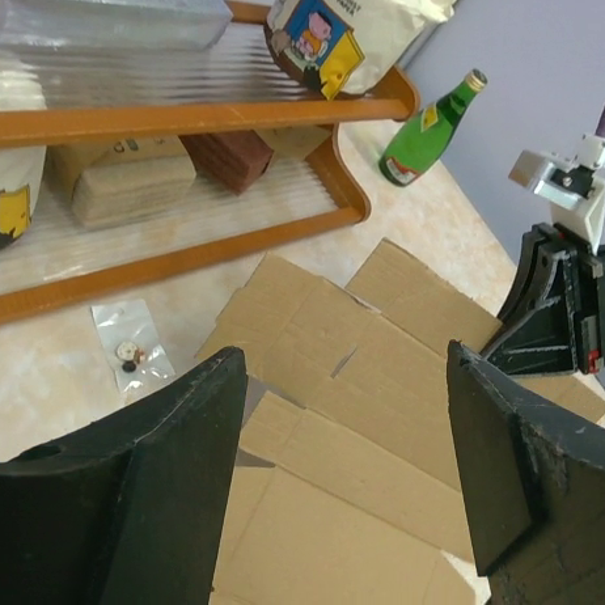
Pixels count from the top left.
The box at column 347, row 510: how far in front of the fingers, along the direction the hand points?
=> ~1.7 in
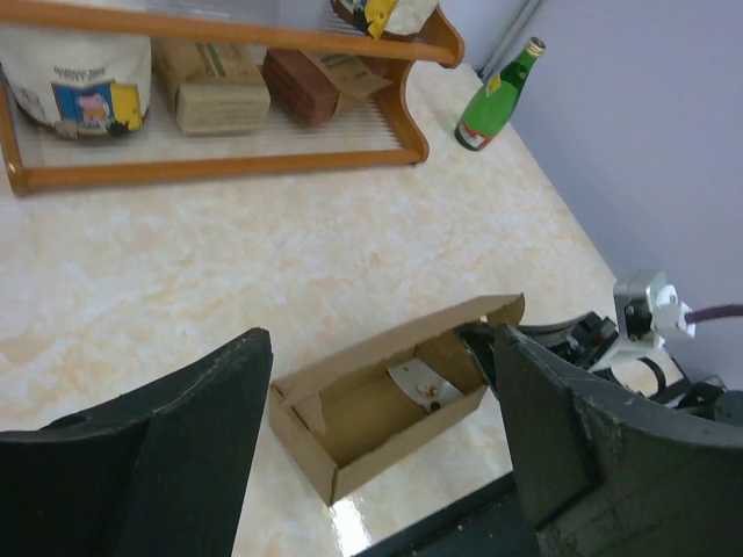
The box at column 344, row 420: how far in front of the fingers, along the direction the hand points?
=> ~3.6 in
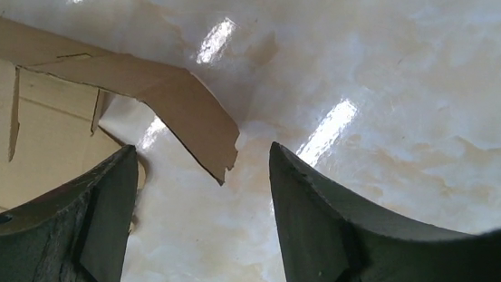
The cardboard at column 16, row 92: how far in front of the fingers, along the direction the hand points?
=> ~0.9 in
